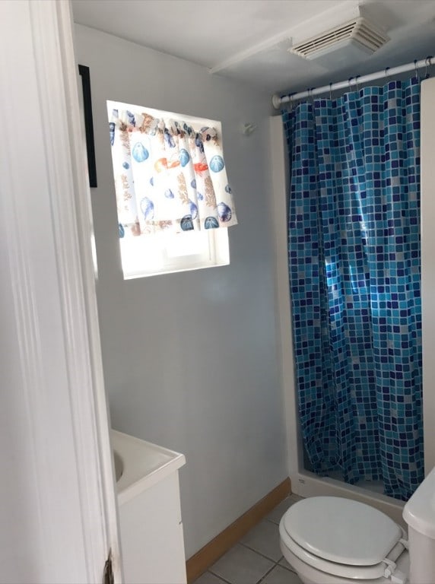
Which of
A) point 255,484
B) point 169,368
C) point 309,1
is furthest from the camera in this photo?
point 255,484

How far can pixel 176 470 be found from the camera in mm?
1347

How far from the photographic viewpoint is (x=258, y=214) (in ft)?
7.87

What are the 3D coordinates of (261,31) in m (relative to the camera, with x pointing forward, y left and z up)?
(1.73, -0.17, 1.00)

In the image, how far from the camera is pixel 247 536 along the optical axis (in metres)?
2.29

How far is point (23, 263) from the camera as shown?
0.54m

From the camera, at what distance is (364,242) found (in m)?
2.29

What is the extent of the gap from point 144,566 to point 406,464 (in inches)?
59.0

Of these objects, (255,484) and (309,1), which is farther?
(255,484)

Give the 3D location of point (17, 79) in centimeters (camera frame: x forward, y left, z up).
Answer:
(52, 23, 24)

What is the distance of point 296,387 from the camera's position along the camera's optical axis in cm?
257

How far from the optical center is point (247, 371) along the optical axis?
2.35 metres

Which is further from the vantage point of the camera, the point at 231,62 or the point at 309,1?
the point at 231,62

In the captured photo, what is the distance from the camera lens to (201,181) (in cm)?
202

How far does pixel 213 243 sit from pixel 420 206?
0.97m

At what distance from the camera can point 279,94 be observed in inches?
97.7

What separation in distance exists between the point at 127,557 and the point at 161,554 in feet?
0.46

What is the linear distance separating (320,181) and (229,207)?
584 mm

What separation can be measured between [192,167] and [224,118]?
0.40 metres

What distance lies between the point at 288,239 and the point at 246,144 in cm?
55

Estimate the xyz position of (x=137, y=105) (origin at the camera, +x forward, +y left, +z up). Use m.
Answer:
(1.79, 0.32, 0.74)

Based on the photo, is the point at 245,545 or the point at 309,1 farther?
the point at 245,545

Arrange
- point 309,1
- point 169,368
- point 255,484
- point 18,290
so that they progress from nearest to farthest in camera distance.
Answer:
point 18,290
point 309,1
point 169,368
point 255,484
